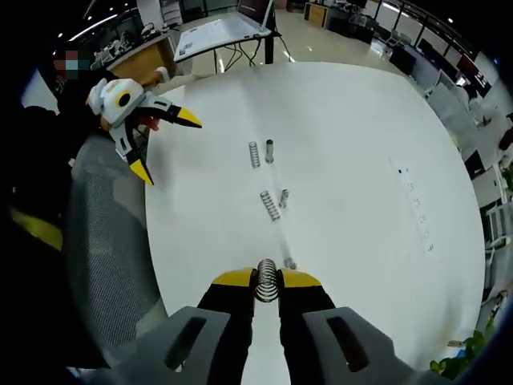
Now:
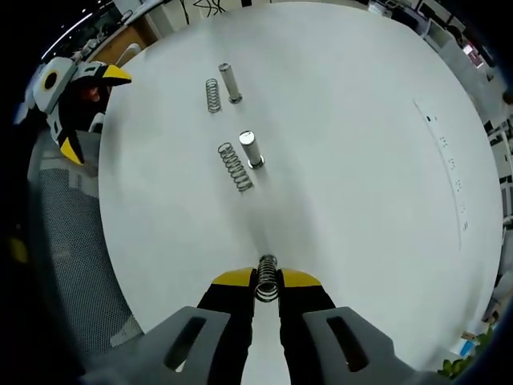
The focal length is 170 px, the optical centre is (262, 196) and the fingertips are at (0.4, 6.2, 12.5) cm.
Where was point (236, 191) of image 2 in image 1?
[270, 221]
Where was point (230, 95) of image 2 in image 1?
[266, 156]
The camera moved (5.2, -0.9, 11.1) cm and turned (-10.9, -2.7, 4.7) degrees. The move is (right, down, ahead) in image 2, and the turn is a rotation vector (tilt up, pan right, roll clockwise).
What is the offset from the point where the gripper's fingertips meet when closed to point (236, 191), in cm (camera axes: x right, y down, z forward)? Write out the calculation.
In image 1: (270, 221)
Lens distortion: small
Corrected for the turn = (270, 221) rotated by (10.9, 2.7, -4.7) degrees = (279, 187)
Parallax in x = 279 - 236 = 43 px
Pixels from centre = 279 - 262 = 17 px
Depth = (focal length * move right - pixels from centre * move ahead) / parallax = (170 * 5.2 - 17 * 11.1) / 43 = (884 - 188.7) / 43 = 695.3 / 43 = 16.2 cm
Right of the camera = (x - centre x) * depth / focal length = (236 - 262) * 16.2 / 170 = -2.5 cm
Down from the camera = (y - centre y) * depth / focal length = (191 - 196) * 16.2 / 170 = -0.5 cm
Offset = (right, down, depth) - fingertips = (-2.5, -0.5, 16.2) - (0.4, 6.2, 12.5) = (-2.9, -6.7, 3.7) cm
Between the fingers? no
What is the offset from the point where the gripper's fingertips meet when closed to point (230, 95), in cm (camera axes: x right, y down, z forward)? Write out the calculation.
In image 1: (266, 156)
Lens distortion: too large to triangulate
Depth by eye: about 17.1 cm
Right of the camera: about -3.8 cm
Down from the camera: about -11.8 cm
Offset = (right, down, depth) - fingertips = (-3.8, -11.8, 17.1) - (0.4, 6.2, 12.5) = (-4.2, -18.0, 4.6) cm
Between the fingers? no
